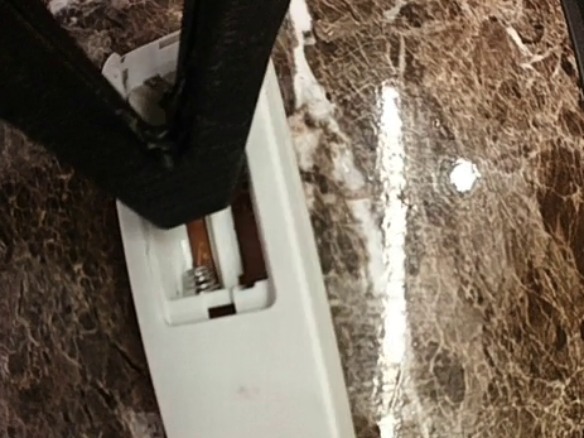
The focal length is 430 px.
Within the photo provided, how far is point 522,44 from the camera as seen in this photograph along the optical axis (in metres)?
0.12

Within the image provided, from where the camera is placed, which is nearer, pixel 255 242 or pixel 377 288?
pixel 255 242

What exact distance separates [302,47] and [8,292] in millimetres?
100

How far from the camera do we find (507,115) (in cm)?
11.5

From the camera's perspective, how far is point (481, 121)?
4.48 inches

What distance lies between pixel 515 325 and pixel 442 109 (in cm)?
6.3

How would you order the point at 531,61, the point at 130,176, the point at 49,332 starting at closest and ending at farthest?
the point at 130,176 → the point at 49,332 → the point at 531,61

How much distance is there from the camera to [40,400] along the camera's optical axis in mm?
90

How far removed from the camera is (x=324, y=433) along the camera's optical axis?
2.82 inches

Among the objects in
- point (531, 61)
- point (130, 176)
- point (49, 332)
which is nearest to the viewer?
point (130, 176)

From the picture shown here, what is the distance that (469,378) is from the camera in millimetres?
103

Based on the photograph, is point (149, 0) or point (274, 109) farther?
point (149, 0)

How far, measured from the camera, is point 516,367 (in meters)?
0.10

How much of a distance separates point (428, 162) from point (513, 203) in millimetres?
28

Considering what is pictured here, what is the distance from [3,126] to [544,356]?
0.543ft

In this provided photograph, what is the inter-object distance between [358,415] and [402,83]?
0.287 ft

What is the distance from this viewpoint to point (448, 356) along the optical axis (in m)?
0.10

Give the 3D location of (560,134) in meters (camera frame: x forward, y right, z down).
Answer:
(0.117, 0.084, -0.028)

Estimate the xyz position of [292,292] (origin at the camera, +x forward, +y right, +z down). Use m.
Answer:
(0.075, 0.000, 0.013)

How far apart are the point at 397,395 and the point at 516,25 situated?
0.12 metres

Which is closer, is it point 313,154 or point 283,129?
point 283,129

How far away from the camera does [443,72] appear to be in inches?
4.51

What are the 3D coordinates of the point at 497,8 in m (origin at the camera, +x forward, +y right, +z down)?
(0.122, 0.068, -0.071)
